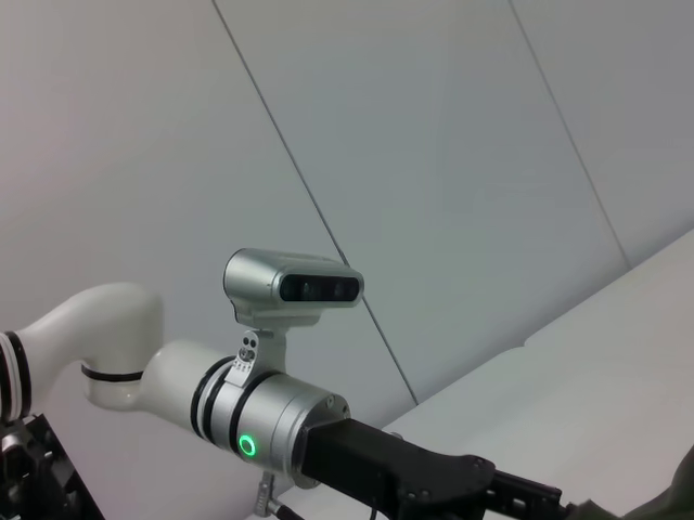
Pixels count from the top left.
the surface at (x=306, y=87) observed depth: 83.9 centimeters
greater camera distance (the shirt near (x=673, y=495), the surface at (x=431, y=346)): The surface at (x=431, y=346)
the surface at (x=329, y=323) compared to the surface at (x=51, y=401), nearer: The surface at (x=51, y=401)
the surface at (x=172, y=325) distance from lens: 79.2 centimeters
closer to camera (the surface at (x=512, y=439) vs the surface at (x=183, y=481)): The surface at (x=512, y=439)
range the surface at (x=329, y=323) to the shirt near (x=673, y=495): 49.2 centimeters
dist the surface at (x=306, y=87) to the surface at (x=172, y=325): 34.1 centimeters
